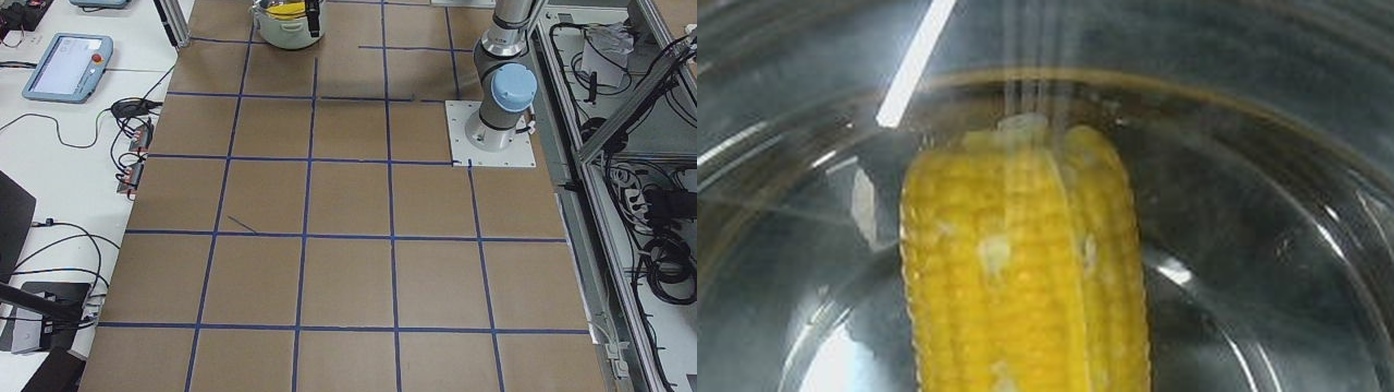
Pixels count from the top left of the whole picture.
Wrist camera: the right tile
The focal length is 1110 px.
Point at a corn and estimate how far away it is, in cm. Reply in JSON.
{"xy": [1027, 371], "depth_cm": 22.7}
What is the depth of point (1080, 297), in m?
0.225
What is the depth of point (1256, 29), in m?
0.187
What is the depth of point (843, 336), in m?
0.283
